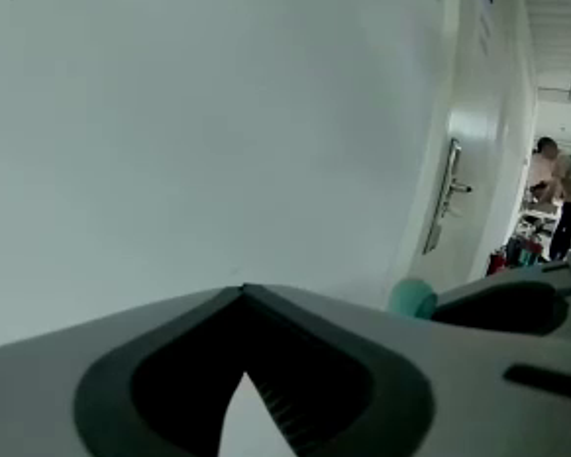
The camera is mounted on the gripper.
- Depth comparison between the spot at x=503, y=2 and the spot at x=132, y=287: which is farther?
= spot at x=503, y=2
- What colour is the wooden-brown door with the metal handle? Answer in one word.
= White
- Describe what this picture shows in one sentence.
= A tilted, close-up view past a dark gripper shows a pale surface, a white door with a metal handle, and part of a person in a cluttered area at the right.
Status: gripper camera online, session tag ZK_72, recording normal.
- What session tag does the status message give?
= The tag is ZK_72.
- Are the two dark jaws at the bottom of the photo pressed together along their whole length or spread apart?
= They are spread apart, with a pale gap between them toward the bottom edge.
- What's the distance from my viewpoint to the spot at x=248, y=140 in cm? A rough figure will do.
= 28
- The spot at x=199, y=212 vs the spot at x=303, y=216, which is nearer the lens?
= spot at x=199, y=212
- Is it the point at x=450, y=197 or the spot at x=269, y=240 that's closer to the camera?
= spot at x=269, y=240
